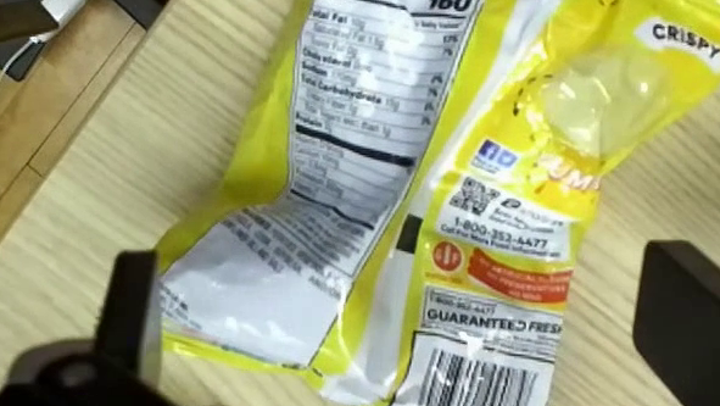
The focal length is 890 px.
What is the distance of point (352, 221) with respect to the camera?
236mm

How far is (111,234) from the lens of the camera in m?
0.289

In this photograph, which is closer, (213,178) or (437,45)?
(437,45)

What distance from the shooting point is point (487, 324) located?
0.244m

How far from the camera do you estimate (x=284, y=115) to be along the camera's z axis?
9.96 inches

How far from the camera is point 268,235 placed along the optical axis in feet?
0.783

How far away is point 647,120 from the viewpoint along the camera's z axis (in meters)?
0.245

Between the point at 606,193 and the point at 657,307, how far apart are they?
0.424 feet

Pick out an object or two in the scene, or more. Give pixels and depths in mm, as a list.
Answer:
- yellow chip bag [408,153]: 236 mm

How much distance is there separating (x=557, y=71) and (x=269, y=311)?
9.7 centimetres

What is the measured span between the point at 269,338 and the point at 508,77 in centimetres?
9.3

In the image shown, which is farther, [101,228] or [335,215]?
[101,228]

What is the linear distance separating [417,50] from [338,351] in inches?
3.21

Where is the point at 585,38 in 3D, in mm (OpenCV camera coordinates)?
(57, -42, 239)

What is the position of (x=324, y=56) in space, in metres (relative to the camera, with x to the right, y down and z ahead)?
(-0.010, -0.040, 0.242)

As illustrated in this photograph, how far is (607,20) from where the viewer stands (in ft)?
0.786

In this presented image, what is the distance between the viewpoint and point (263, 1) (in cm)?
27.3
